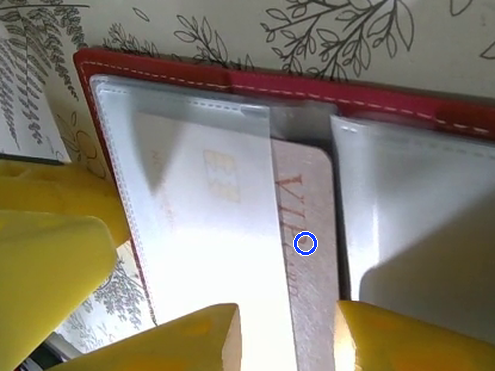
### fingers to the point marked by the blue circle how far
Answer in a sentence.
The fingertips are 1.8cm from the point marked by the blue circle.

